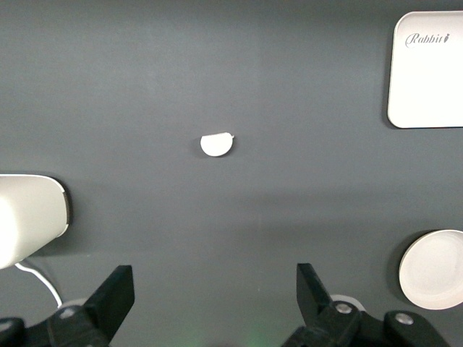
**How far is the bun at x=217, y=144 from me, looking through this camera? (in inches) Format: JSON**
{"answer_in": 21.7}

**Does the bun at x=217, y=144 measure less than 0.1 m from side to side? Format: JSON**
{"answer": true}

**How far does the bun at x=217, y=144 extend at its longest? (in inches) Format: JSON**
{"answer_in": 2.5}

